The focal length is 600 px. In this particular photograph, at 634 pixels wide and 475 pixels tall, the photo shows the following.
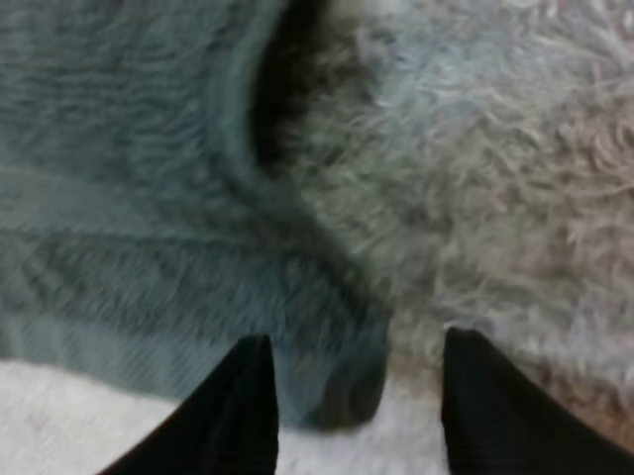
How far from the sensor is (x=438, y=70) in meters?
0.099

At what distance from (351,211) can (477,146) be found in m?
0.026

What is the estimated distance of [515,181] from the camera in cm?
10.0

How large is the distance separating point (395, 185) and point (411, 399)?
4.5 cm

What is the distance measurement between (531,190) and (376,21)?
3.8 centimetres

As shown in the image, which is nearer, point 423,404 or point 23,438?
point 423,404

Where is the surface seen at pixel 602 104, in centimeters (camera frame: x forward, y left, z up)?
(8.9, -4.1, 2.1)

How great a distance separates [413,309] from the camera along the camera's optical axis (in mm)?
116

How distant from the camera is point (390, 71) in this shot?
102 mm

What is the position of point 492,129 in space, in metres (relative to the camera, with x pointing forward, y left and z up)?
(0.098, -0.027, 0.019)

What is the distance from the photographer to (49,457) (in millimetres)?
231

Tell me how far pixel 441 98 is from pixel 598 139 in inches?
0.99

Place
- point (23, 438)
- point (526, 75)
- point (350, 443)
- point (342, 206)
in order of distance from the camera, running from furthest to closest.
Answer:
point (23, 438), point (350, 443), point (342, 206), point (526, 75)

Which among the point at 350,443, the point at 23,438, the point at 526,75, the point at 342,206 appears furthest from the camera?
the point at 23,438

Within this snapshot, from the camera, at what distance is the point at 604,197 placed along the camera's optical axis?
94 mm

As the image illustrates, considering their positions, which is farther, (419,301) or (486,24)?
(419,301)

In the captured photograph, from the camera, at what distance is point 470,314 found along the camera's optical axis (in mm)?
114

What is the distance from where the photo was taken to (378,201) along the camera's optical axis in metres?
0.109

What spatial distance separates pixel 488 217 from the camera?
0.105 meters

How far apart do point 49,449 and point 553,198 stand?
21.1cm

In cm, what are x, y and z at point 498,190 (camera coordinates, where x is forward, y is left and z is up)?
(10.2, -2.9, 0.9)

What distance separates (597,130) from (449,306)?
4.2 centimetres
